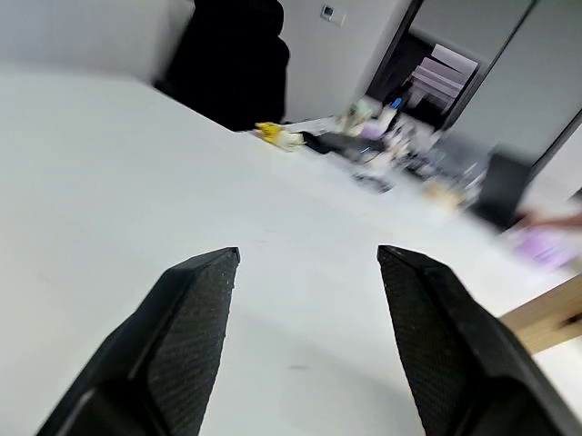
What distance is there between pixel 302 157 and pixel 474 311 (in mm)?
612

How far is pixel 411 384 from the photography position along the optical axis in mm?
76

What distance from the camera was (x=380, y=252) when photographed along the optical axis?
0.101 meters

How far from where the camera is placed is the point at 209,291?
0.076 metres

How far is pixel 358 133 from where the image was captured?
1088 mm

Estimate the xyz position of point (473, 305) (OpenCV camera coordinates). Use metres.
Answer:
(0.038, 0.015, 0.061)

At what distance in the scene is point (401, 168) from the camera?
3.568 feet

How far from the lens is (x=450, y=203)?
2.695 feet

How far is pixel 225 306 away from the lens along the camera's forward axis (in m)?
0.090

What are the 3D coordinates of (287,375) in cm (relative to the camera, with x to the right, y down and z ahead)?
(-0.8, 8.8, 17.4)

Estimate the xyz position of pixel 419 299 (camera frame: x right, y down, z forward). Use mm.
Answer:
(30, 16, 70)

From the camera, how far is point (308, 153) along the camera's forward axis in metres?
0.687

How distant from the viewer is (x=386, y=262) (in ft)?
0.311

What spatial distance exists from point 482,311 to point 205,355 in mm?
68
